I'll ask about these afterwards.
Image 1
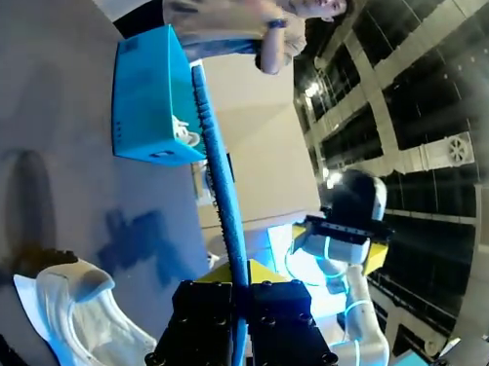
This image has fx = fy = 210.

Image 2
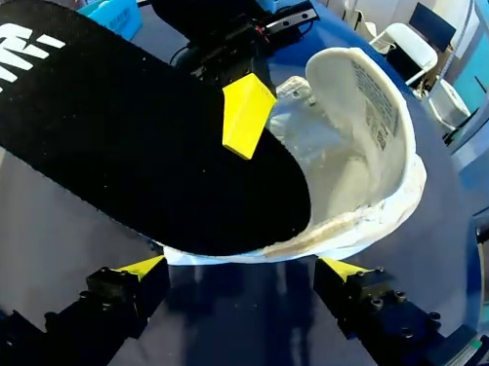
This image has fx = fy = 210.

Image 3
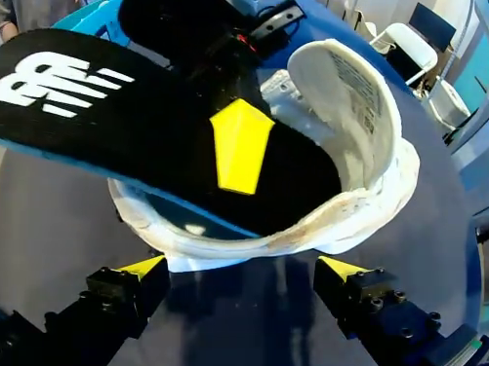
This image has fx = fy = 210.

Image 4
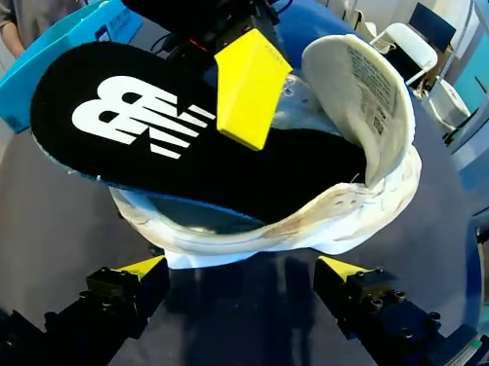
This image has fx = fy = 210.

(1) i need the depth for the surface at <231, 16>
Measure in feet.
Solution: 0.3ft
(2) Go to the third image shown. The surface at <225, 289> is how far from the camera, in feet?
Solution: 0.5ft
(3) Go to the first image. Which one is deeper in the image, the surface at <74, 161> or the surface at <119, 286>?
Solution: the surface at <119, 286>
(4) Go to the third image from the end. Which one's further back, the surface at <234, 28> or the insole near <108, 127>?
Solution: the surface at <234, 28>
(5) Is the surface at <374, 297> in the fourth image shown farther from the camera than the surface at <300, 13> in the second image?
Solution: nope
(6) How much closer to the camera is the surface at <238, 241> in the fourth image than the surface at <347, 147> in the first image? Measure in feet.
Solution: 16.4ft
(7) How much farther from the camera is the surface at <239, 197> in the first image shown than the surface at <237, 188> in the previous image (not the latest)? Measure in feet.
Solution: 7.7ft
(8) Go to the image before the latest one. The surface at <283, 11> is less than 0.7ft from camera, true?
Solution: yep
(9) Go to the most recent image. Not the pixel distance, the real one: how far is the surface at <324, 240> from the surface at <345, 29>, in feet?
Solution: 2.0ft
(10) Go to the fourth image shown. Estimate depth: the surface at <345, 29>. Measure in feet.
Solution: 1.4ft
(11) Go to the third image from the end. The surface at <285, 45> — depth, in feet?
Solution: 0.4ft
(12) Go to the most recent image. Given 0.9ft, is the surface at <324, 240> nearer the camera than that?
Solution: yep
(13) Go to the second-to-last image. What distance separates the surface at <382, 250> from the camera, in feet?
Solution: 0.6ft
